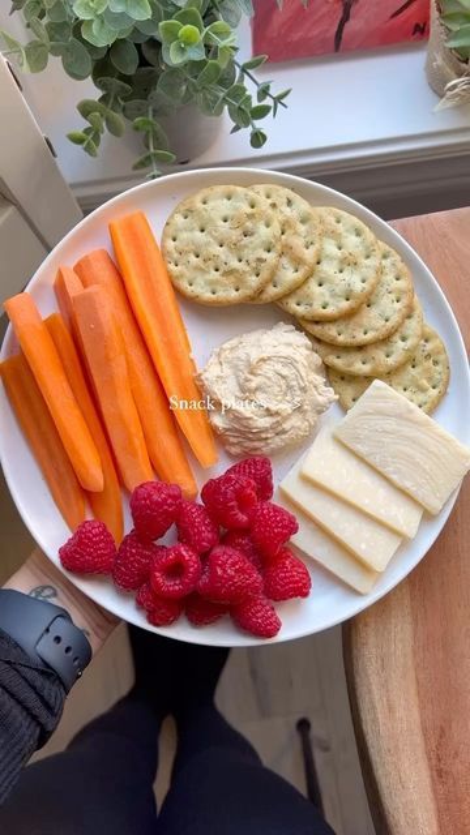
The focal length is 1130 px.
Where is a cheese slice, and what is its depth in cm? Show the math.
Position in the image: (359, 484)
Endpoints: (311, 448), (417, 527)
Size in pixels = sqrt((417 - 311)**2 + (527 - 448)**2) = 132 px
Real size ~ 5.8 cm
Distance = focal length * real size / size in pixels = 1130 * 5.8 / 132 = 49.7 cm
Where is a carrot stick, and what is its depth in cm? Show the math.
Position in the image: (162, 326)
Endpoints: (125, 217), (209, 465)
Size in pixels = sqrt((209 - 125)**2 + (465 - 217)**2) = 262 px
Real size ~ 11.8 cm
Distance = focal length * real size / size in pixels = 1130 * 11.8 / 262 = 50.9 cm
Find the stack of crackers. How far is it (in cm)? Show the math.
Position in the image: (311, 283)
Endpoints: (183, 202), (447, 372)
Size in pixels = sqrt((447 - 183)**2 + (372 - 202)**2) = 314 px
Real size ~ 14.2 cm
Distance = focal length * real size / size in pixels = 1130 * 14.2 / 314 = 51.1 cm
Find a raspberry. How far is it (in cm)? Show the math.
Position in the image: (229, 577)
Endpoints: (203, 570), (261, 583)
Size in pixels = sqrt((261 - 203)**2 + (583 - 570)**2) = 59 px
Real size ~ 2.5 cm
Distance = focal length * real size / size in pixels = 1130 * 2.5 / 59 = 47.9 cm
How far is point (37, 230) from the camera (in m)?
0.552
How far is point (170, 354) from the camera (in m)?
0.507
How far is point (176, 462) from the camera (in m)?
0.506
